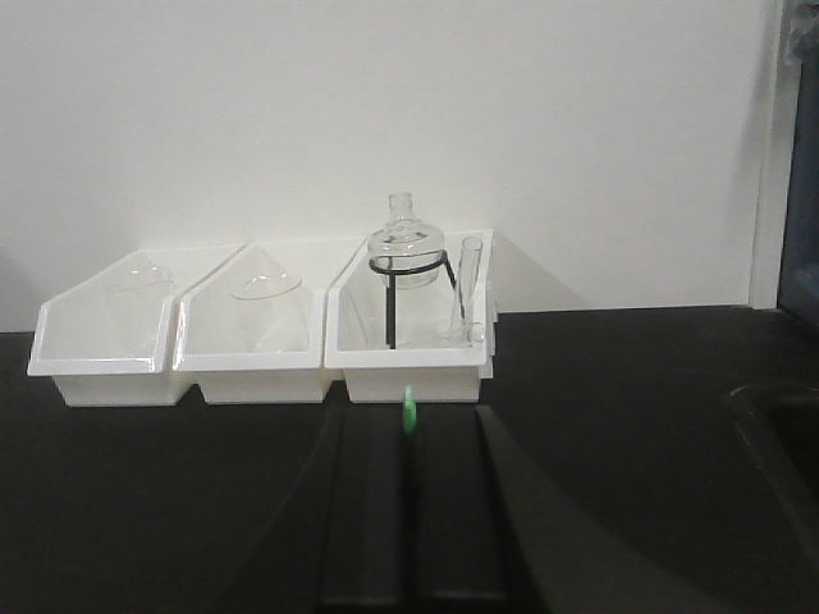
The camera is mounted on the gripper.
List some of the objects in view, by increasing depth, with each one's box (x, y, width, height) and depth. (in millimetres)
white plastic bin: [325, 230, 172, 173]; 606 mm
black ring stand: [369, 249, 87, 100]; 610 mm
clear glass bottle: [367, 193, 77, 96]; 612 mm
clear glass beaker: [230, 261, 78, 91]; 659 mm
white plastic bin: [174, 239, 187, 164]; 665 mm
white plastic bin: [28, 246, 213, 159]; 749 mm
clear glass beaker: [106, 255, 71, 102]; 788 mm

